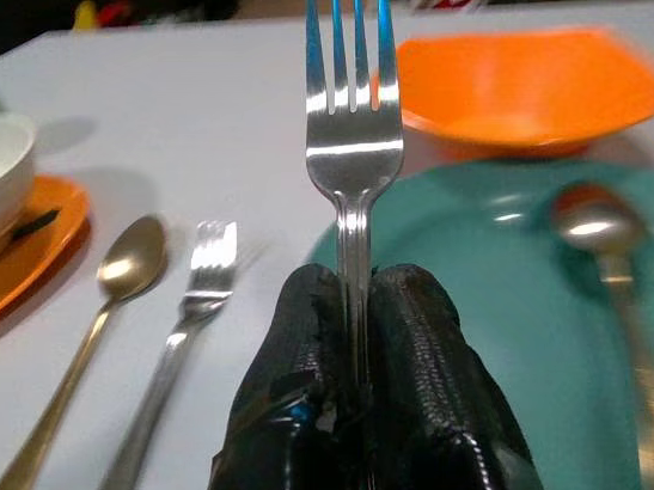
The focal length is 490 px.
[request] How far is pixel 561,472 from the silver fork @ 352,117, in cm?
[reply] 14.8 cm
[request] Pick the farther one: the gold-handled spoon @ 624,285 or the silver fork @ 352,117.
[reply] the gold-handled spoon
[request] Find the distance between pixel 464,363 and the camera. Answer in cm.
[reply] 6.6 cm
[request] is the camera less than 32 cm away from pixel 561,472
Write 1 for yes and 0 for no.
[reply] 1
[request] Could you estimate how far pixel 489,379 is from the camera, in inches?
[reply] 2.6 in
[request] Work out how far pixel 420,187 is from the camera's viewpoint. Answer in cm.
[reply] 27.4 cm
